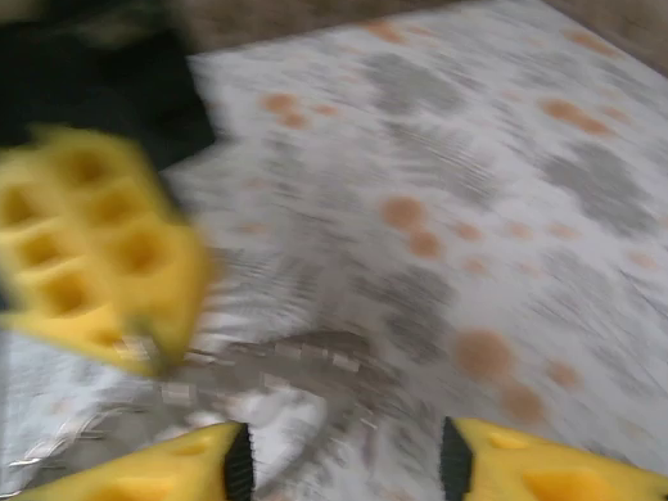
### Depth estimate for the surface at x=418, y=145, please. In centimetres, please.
about 50 centimetres

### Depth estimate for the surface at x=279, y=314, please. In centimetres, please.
about 37 centimetres

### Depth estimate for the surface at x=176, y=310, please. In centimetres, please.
about 12 centimetres

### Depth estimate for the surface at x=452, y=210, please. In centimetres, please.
about 43 centimetres

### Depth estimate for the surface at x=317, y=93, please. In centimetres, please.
about 57 centimetres

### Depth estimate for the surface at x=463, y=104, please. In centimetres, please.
about 54 centimetres

